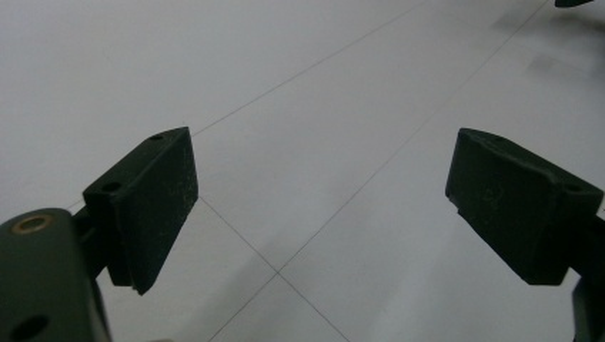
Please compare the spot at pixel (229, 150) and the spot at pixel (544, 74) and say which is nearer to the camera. the spot at pixel (229, 150)
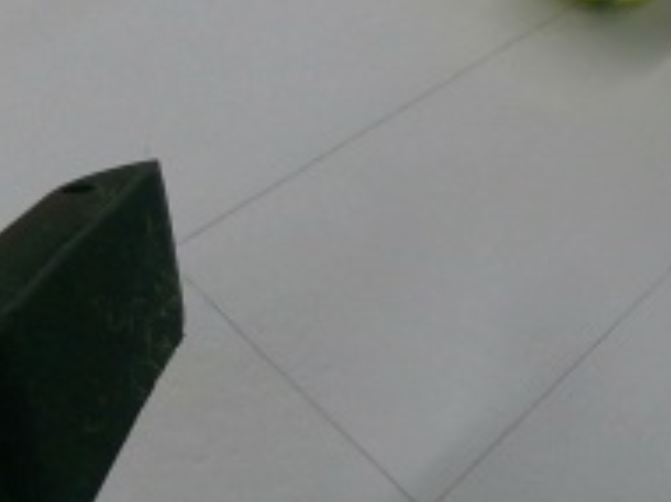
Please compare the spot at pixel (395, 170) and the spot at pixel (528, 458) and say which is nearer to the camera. the spot at pixel (528, 458)
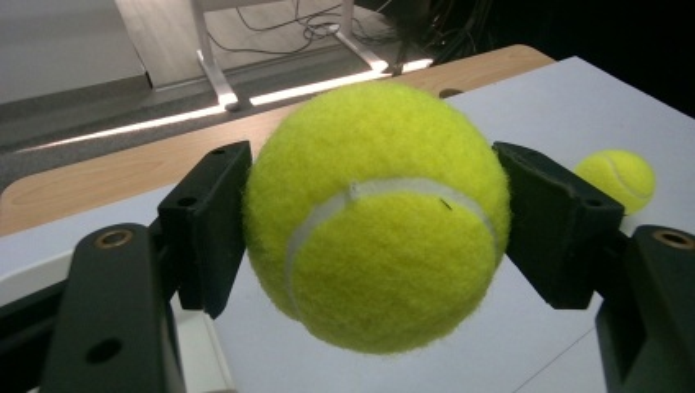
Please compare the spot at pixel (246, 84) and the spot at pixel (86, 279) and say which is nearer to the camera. the spot at pixel (86, 279)
